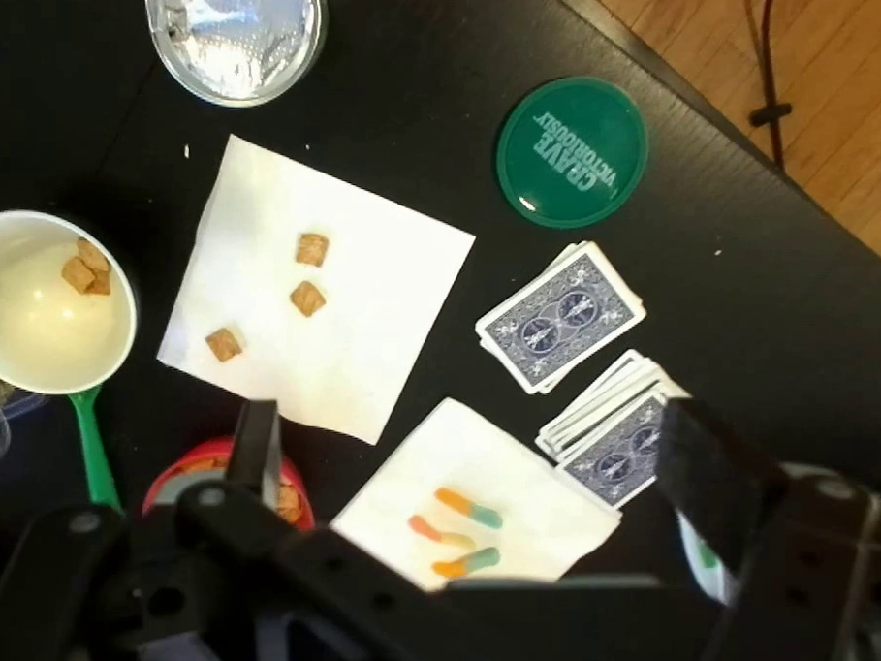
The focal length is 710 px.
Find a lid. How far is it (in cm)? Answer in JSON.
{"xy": [572, 153], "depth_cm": 42.9}
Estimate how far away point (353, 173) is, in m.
0.45
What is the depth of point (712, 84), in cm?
108.3
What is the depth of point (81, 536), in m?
0.10
